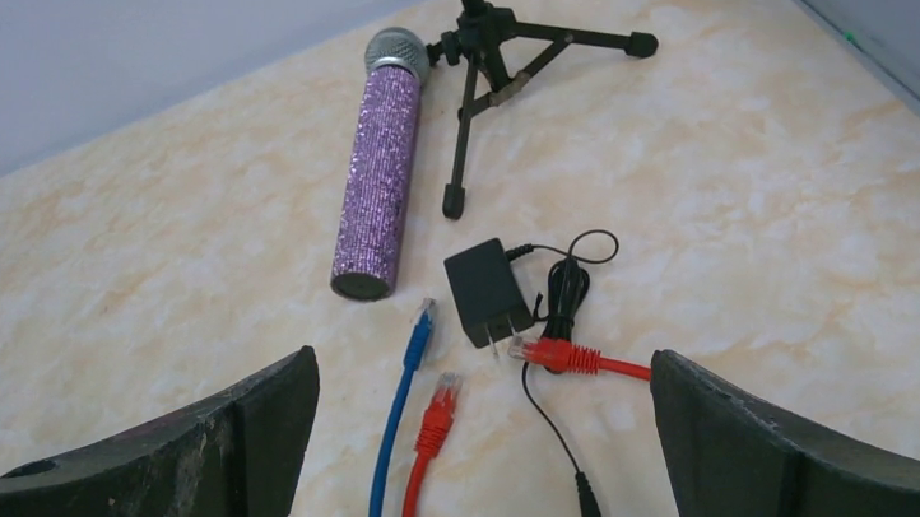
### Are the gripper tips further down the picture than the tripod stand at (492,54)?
yes

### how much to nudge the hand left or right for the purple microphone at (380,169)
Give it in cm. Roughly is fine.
left: 7

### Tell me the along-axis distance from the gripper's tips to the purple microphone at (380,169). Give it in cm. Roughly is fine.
21

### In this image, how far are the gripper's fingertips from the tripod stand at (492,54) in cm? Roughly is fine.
28

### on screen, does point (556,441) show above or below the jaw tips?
below

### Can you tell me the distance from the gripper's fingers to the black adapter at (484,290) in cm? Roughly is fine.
14

